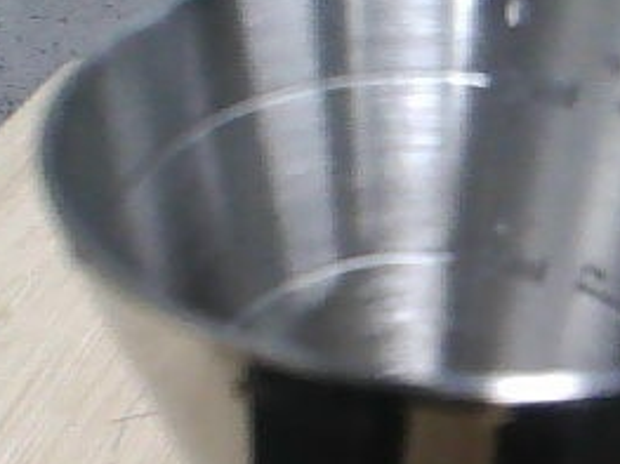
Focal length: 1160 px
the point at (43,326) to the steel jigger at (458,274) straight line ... 15.0 centimeters
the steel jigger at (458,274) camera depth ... 9.3 centimeters
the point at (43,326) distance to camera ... 22.9 centimeters
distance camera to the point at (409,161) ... 9.0 centimeters
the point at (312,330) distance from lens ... 9.2 centimeters
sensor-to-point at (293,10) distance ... 8.3 centimeters
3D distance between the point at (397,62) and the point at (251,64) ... 1.1 centimeters
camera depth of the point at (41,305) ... 23.5 centimeters
